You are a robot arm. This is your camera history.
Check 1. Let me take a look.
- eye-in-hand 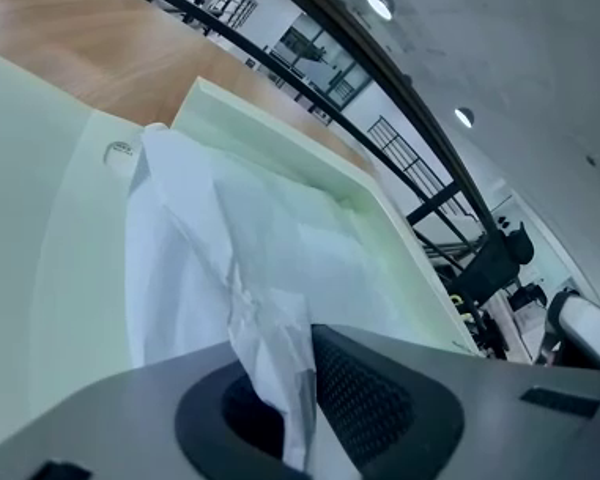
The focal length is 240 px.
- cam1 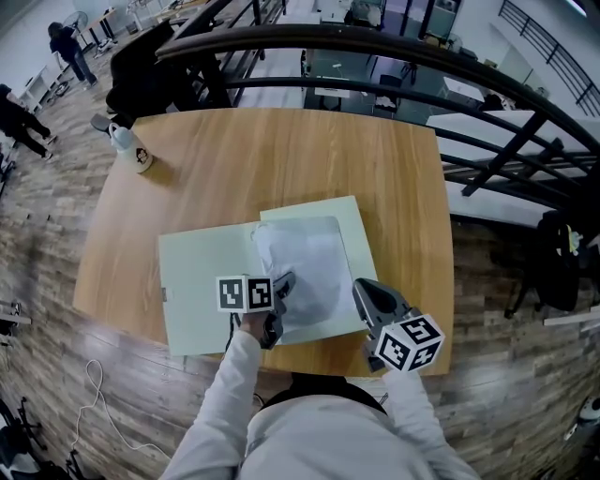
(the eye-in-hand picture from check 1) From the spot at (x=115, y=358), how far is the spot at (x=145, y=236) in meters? 0.064 m
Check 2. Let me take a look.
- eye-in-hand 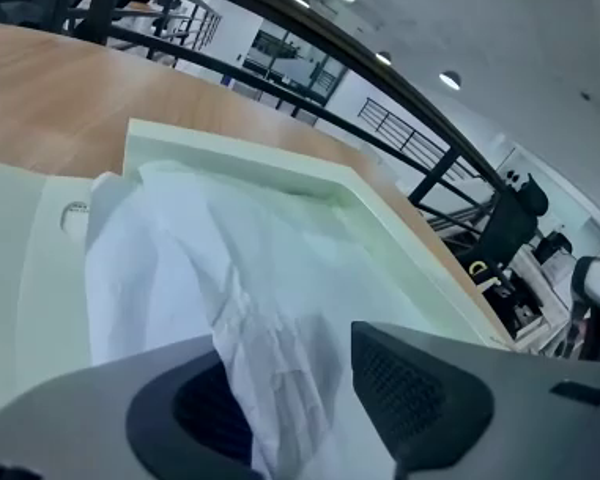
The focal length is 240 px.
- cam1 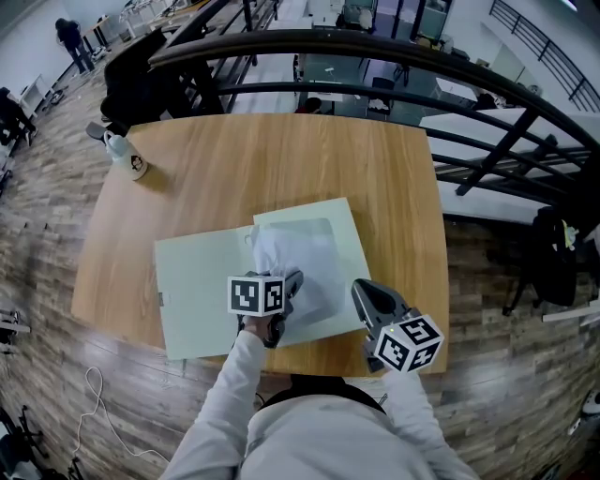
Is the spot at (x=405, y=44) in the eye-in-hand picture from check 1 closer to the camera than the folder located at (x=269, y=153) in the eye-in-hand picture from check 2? no
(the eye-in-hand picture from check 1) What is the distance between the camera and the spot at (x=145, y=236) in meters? 0.116 m
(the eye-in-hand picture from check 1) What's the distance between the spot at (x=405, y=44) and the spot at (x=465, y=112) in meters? 2.245 m
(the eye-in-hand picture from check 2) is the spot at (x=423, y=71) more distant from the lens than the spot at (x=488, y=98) yes
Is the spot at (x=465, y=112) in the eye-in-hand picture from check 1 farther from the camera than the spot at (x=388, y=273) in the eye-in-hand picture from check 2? yes
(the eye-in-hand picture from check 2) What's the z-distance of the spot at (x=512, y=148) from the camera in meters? 4.707 m
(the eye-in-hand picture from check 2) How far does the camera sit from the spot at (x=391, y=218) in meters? 0.229 m
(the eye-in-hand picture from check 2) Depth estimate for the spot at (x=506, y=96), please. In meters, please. 3.857 m
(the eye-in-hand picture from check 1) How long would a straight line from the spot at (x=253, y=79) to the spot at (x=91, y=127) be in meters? 0.391 m
